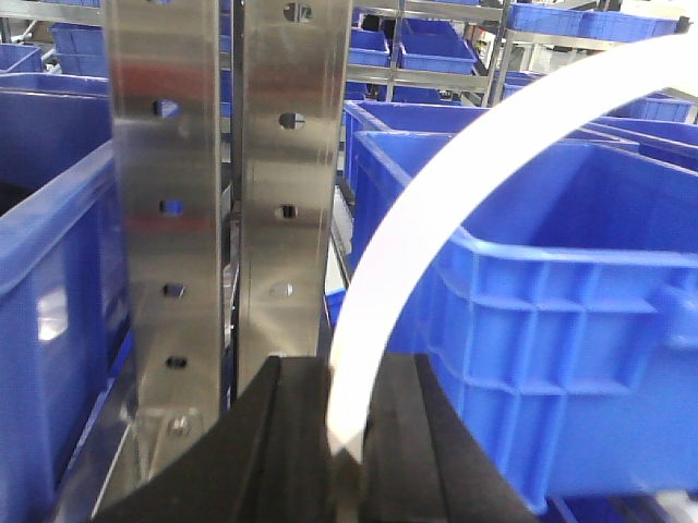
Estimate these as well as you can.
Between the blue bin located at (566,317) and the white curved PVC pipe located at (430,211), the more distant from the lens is the blue bin.
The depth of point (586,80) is 11 centimetres.
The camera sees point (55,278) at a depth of 27 centimetres.
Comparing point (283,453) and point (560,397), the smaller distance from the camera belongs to point (283,453).
